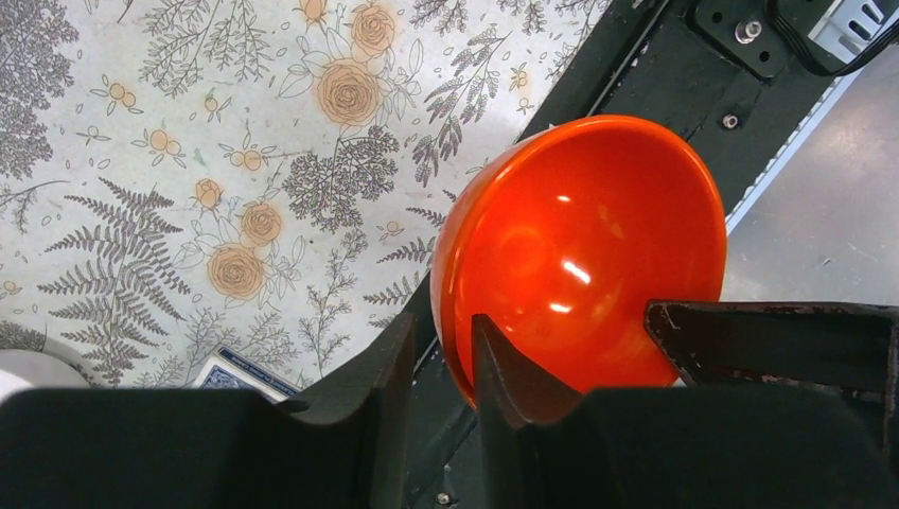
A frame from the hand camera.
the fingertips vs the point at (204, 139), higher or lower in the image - lower
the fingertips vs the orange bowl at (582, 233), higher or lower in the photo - lower
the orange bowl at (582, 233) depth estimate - 19 centimeters
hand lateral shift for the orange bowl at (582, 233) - right 6 centimeters
